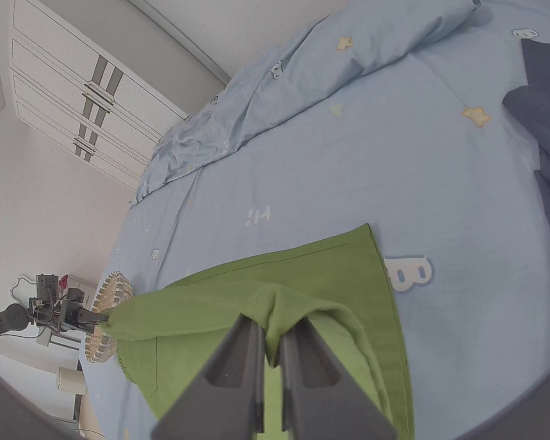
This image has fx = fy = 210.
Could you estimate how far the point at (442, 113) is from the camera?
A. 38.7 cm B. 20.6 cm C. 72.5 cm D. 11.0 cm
B
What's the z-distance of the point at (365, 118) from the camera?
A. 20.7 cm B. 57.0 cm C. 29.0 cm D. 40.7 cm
C
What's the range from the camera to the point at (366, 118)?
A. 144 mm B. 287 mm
B
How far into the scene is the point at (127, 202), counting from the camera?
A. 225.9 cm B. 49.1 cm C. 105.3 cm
A
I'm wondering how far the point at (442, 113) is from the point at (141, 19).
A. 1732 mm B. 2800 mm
A
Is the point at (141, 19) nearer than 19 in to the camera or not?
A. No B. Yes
A
